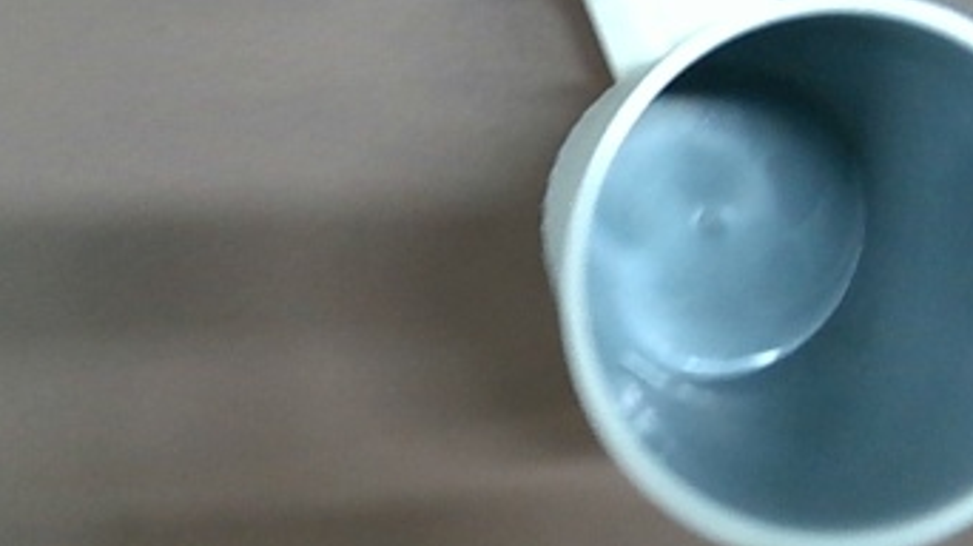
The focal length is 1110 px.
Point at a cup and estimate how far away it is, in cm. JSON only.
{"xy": [832, 254], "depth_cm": 23.2}
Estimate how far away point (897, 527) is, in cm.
16.1
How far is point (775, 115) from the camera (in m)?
0.229
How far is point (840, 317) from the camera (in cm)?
22.9
